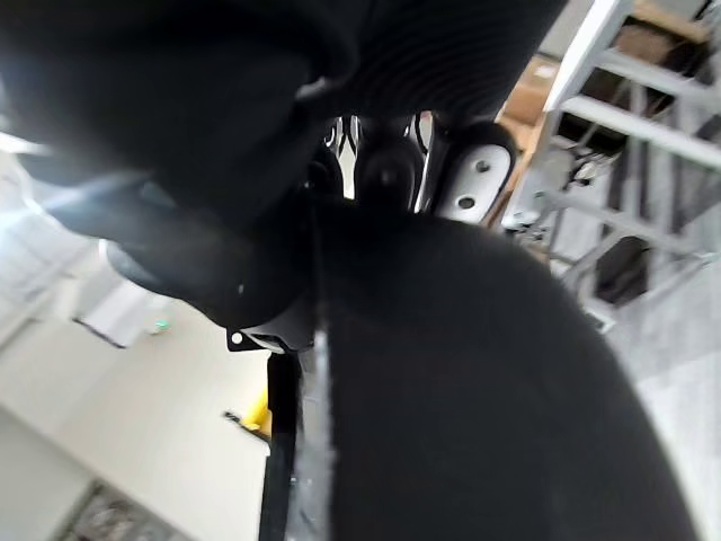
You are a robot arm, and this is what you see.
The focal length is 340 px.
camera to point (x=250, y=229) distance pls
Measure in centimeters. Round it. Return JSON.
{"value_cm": 6}

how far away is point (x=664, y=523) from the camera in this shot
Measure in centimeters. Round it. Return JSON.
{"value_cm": 4}

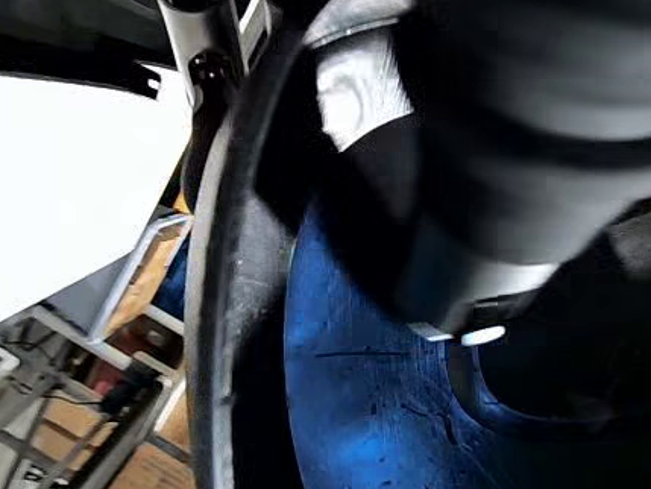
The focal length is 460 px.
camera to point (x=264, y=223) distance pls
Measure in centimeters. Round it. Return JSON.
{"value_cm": 8}

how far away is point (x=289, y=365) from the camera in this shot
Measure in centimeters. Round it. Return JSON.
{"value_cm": 9}

